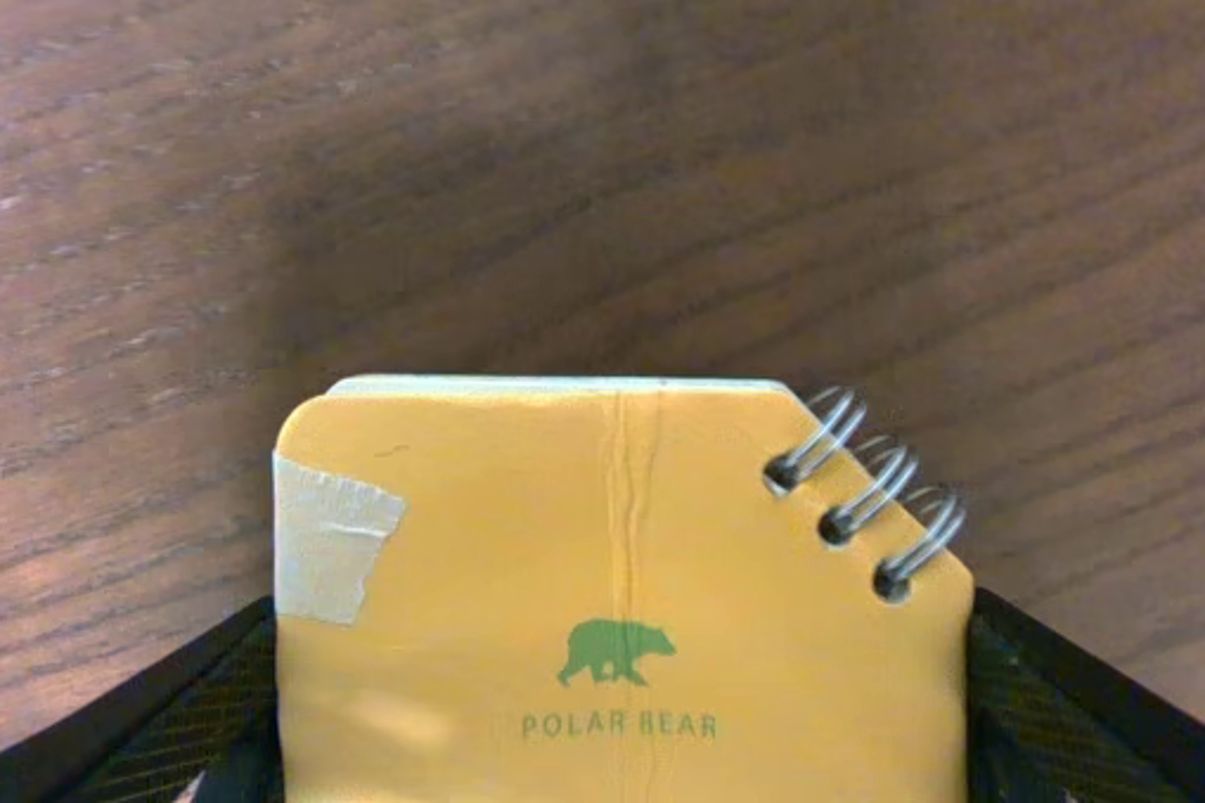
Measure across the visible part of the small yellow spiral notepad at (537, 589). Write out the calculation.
Real size ≈ 7.6 cm
Endpoints: (275, 589), (971, 589)
Size in the image = 971 − 275 = 696 px
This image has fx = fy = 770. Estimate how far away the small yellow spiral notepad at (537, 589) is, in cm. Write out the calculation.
Depth = focal length × real size / size in the image = 770 × 7.6 / 696 = 8.4 cm
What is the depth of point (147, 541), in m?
0.101
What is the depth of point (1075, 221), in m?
0.105
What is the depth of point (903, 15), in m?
0.104
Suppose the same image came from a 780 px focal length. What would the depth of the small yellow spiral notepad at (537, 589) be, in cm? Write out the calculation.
Depth = focal length × real size / size in the image = 780 × 7.6 / 696 = 8.5 cm
